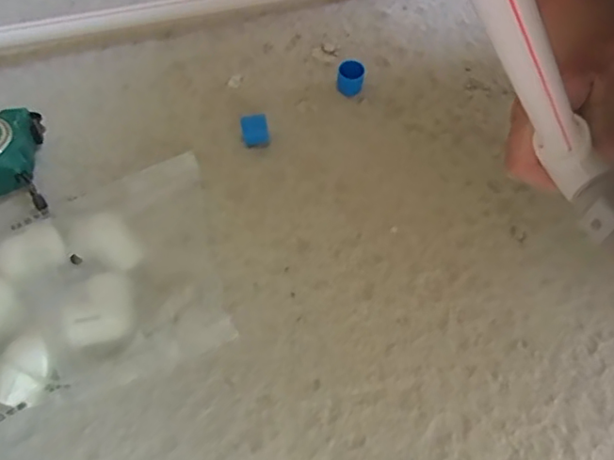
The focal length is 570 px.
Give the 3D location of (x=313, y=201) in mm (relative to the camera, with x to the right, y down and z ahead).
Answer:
(6, -22, 444)

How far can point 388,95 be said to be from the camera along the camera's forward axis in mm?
499

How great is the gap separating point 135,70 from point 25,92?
9.3 centimetres

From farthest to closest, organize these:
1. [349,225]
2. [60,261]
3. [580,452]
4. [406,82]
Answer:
[406,82] → [349,225] → [60,261] → [580,452]

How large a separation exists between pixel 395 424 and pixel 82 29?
16.70 inches

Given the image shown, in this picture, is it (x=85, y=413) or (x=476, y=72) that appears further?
(x=476, y=72)

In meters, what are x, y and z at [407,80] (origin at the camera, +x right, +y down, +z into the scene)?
(0.091, -0.134, 0.507)

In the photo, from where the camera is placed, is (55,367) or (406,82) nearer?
(55,367)

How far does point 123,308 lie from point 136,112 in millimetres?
187

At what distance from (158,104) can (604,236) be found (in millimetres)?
362

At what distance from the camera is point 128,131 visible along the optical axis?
48.0 centimetres

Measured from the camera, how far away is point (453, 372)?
37.6 cm

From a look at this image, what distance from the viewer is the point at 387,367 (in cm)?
37.9

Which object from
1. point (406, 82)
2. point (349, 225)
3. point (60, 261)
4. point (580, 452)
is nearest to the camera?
point (580, 452)

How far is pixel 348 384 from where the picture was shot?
374 millimetres

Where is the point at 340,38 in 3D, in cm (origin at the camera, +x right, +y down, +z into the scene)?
(3.2, -17.9, 53.2)

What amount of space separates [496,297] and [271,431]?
0.588ft

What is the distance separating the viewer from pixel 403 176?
1.487 feet

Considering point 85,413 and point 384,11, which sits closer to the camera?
point 85,413

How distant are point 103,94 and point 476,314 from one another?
362 millimetres

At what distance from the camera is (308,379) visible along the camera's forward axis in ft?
1.231

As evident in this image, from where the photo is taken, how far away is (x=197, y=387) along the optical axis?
1.232ft

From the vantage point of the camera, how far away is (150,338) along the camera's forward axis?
0.358m
